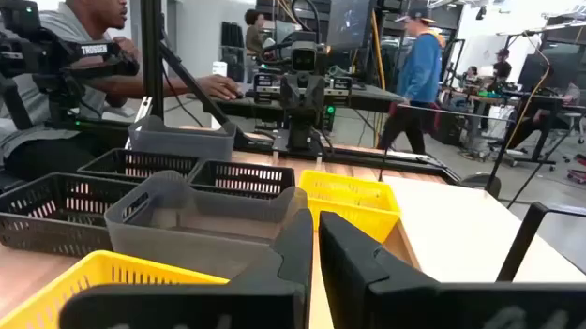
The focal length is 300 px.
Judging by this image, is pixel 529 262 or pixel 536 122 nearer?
pixel 529 262

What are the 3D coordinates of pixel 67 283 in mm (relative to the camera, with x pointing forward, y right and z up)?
(225, -171, -90)

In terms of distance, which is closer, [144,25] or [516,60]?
[144,25]

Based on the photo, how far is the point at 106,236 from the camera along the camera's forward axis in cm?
30.7

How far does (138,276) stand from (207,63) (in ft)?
17.60

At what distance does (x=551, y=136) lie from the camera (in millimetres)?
4308

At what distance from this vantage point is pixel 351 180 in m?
0.51

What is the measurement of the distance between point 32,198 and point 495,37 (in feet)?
18.73

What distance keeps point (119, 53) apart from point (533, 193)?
12.880 ft

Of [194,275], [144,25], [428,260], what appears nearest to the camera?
[194,275]

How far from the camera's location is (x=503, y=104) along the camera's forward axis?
427.8cm

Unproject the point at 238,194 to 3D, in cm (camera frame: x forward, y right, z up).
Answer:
(46.0, -8.3, -4.6)

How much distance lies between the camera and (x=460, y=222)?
43.5 centimetres

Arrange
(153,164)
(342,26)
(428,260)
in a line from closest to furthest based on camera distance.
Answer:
1. (428,260)
2. (153,164)
3. (342,26)

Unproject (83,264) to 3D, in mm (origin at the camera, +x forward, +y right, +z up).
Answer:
(236, -166, -80)

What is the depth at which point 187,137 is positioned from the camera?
56.0 centimetres

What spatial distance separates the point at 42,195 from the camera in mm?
382

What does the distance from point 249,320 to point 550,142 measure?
5.68 metres

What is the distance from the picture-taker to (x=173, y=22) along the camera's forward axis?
519.4 centimetres

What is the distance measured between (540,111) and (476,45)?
139.5 cm

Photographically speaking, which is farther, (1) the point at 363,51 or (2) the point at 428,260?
(1) the point at 363,51

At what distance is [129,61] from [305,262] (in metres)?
0.88

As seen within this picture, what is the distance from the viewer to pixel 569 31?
158.67 inches
